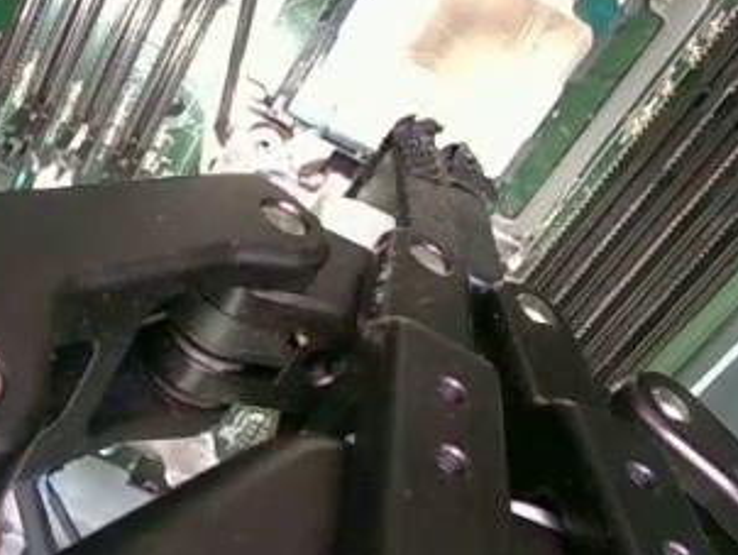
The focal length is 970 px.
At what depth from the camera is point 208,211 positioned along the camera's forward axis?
0.107 m

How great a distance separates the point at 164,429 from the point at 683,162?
0.442 ft

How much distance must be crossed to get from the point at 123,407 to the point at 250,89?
0.346ft

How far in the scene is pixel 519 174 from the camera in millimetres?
205

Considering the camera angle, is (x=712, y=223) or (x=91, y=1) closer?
(x=91, y=1)

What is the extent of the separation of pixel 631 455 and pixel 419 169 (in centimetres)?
6.5

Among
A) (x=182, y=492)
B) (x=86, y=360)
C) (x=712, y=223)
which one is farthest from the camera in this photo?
(x=712, y=223)

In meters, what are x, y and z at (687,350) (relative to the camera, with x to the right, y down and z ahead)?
(0.075, 0.017, 0.229)

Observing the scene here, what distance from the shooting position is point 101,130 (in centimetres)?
20.0

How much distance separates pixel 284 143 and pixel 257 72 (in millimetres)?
15

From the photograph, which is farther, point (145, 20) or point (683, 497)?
point (145, 20)

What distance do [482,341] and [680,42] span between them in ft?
0.319

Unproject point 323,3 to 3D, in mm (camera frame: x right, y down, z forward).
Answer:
(-9, -53, 186)

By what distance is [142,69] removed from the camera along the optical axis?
0.194 meters

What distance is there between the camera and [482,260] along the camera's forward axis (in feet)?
0.450

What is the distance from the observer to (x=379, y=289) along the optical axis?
112 millimetres

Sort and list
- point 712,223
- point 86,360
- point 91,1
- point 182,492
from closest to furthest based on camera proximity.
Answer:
1. point 182,492
2. point 86,360
3. point 91,1
4. point 712,223

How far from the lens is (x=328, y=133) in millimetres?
198

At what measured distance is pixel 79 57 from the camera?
192mm

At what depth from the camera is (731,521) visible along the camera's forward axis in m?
0.108

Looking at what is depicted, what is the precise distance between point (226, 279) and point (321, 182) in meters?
0.101

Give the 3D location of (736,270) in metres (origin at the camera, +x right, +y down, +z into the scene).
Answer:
(0.081, -0.002, 0.216)

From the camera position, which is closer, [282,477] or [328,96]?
[282,477]
